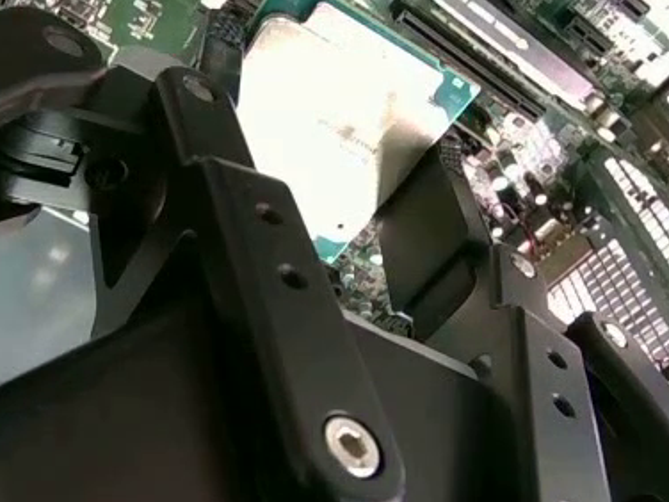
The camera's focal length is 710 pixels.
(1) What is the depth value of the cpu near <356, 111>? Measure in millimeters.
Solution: Estimated at 146 mm.
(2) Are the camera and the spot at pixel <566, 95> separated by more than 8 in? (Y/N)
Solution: Y
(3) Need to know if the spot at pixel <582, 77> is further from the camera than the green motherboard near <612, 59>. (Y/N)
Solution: N
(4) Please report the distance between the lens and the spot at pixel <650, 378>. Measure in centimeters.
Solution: Around 12.3 cm.
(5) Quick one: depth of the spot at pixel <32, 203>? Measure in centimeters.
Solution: Somewhere near 10.3 cm.
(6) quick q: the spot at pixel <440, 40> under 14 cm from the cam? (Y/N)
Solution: N
